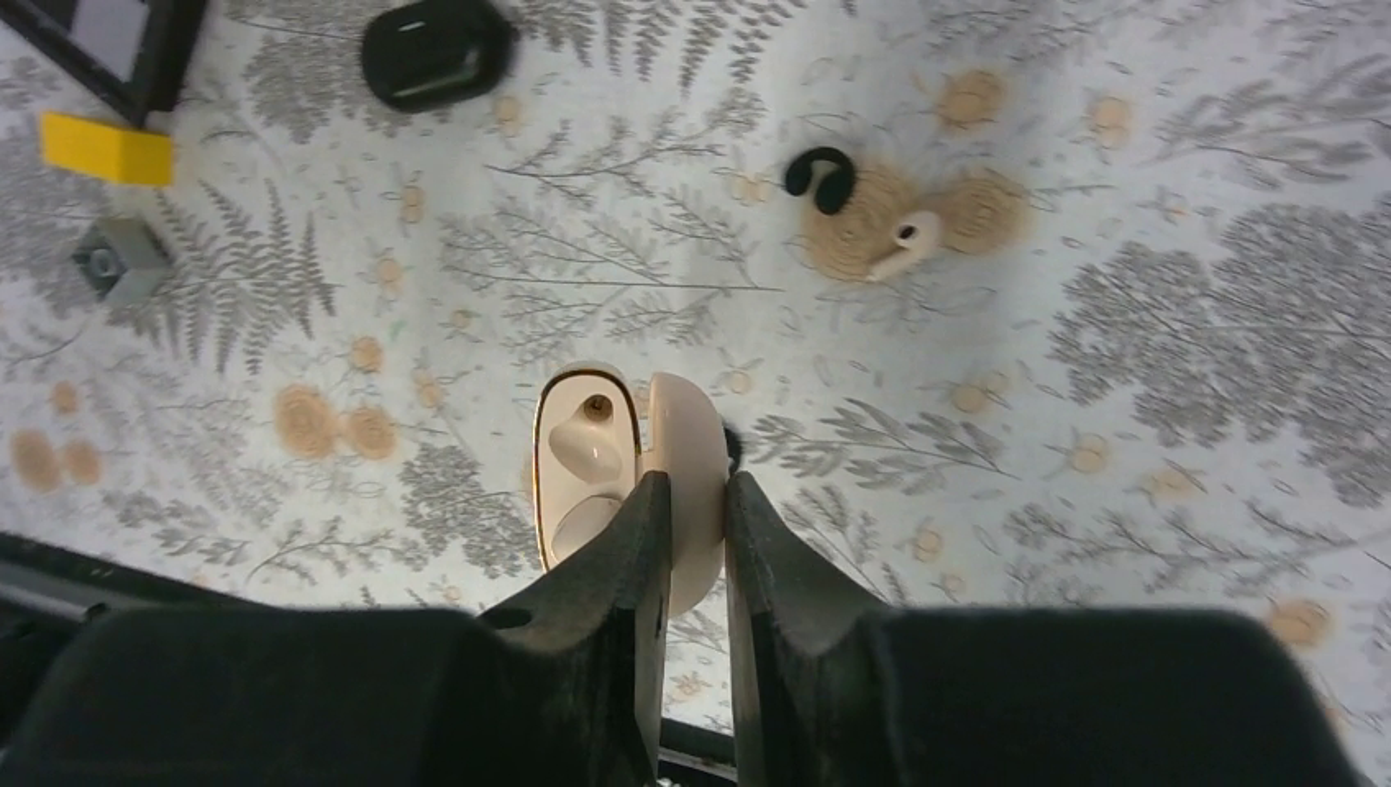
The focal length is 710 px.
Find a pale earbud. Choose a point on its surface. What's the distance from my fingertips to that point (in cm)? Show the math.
Where the fingertips would meet: at (698, 489), depth ≈ 14.9 cm
Pale earbud: at (919, 225), depth ≈ 24.9 cm
Forward = object depth − fingertip depth = 24.9 − 14.9 = 10.0 cm
Right of the fingertips ≈ 7.7 cm
Down from the fingertips ≈ -8.0 cm
Total distance = √(forward² + right² + down²) = √(10.0² + 7.7² + (-8.0)²) = 14.9 cm
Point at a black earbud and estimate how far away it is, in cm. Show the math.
Pixel: (837, 184)
Edge pixels: (795, 159), (851, 194)
Size in pixels = √((851 − 795)² + (194 − 159)²) = 66 px
Real size ≈ 2.5 cm
Distance from the camera = focal length × real size ÷ size in pixels = 710 × 2.5 ÷ 66 = 26.9 cm
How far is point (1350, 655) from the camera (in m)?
0.250
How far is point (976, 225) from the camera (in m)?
0.255
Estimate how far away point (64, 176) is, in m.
0.373
